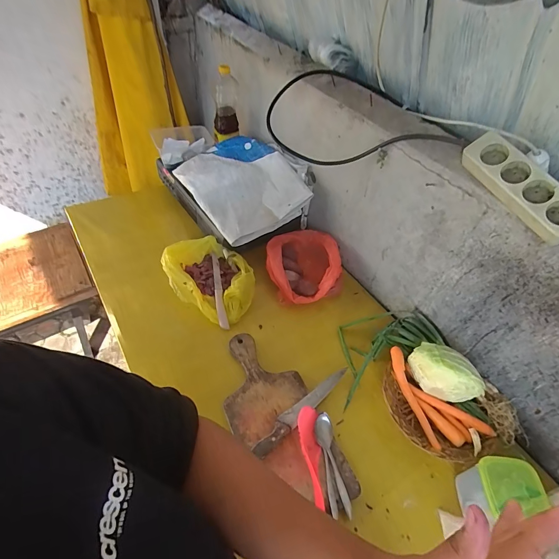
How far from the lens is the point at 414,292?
0.795 m

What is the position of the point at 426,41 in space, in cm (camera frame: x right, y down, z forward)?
(26.2, -42.4, 59.7)

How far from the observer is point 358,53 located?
75.2 centimetres

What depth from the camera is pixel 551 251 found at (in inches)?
20.30

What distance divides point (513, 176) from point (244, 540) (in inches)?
24.01

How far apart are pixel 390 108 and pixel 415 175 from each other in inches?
5.67

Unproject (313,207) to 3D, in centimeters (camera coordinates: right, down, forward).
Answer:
(10.1, -21.3, 99.4)

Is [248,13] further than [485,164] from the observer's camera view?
Yes

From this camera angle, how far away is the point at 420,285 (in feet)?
2.517

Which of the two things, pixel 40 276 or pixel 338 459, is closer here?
pixel 338 459

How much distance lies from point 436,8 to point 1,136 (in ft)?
4.353

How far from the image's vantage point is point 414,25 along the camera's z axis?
588 millimetres

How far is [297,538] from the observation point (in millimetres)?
261

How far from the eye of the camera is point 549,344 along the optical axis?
573 mm

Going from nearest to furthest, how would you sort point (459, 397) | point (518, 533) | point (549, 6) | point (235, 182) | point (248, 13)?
point (518, 533) → point (549, 6) → point (459, 397) → point (235, 182) → point (248, 13)

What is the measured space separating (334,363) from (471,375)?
0.918ft

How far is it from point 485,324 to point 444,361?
11.4cm

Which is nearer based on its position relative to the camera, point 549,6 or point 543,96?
point 549,6

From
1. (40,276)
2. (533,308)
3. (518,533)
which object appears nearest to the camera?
(518,533)

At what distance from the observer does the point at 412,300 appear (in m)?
0.810

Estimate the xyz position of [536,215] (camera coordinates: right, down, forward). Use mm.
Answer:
(375, -93, 489)

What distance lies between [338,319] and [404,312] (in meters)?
0.157

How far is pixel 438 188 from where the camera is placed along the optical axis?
63.4 cm
